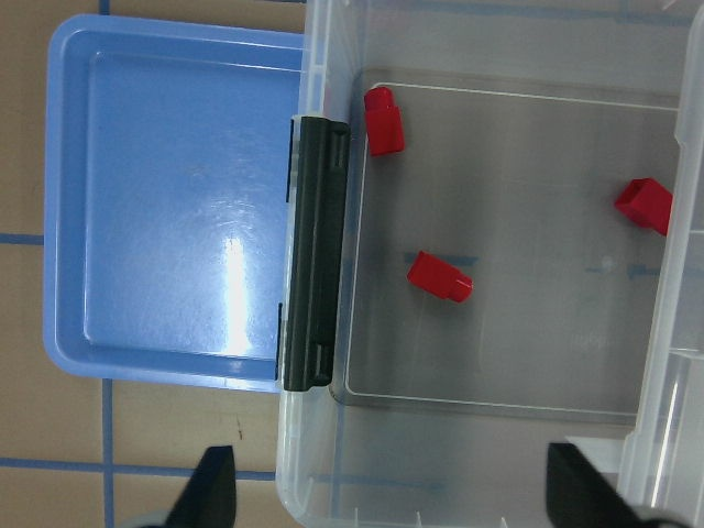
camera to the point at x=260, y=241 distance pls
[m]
Depth: 0.496 m.

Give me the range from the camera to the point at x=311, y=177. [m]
Around 0.318 m.

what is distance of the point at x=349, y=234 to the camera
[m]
Somewhere near 0.493 m.

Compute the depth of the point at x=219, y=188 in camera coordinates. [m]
Around 0.490 m.

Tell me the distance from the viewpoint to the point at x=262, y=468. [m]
The point at x=262, y=468 sits about 0.527 m away.

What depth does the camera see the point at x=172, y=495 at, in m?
Approximately 0.531 m.

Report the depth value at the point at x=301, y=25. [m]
Around 0.471 m.

